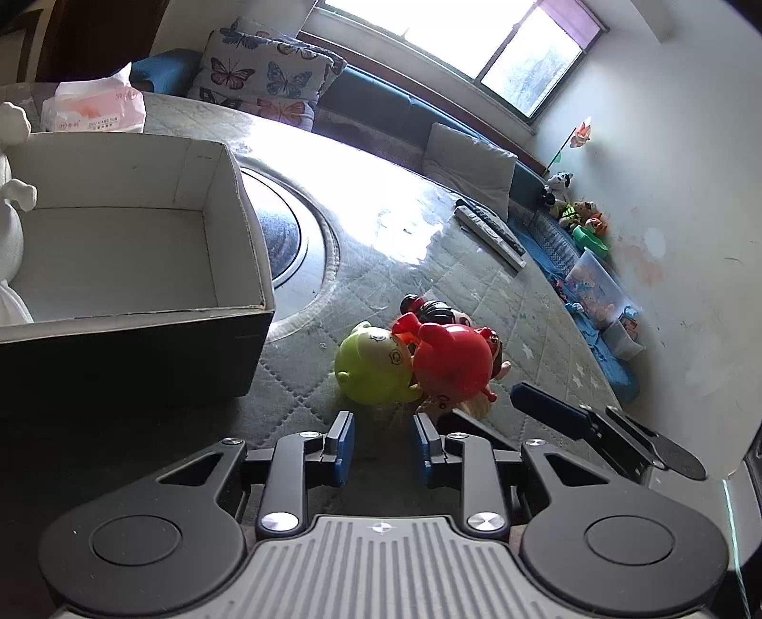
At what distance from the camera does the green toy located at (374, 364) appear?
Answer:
204 mm
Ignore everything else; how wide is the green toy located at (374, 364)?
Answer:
47 mm
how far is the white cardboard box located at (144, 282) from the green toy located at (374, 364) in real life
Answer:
164 mm
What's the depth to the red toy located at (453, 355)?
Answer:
195 mm
